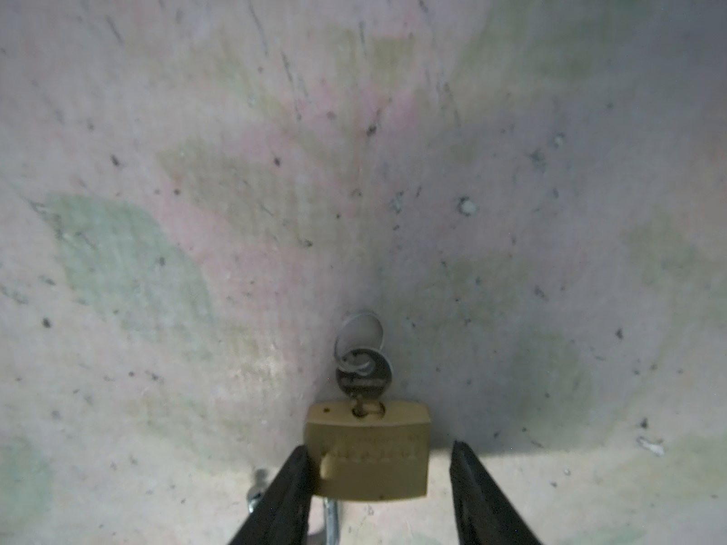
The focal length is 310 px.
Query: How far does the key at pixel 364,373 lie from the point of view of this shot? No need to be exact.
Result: roughly 0.09 m
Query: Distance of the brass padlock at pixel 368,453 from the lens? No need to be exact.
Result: roughly 0.08 m
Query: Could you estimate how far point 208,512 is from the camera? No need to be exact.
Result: roughly 0.10 m
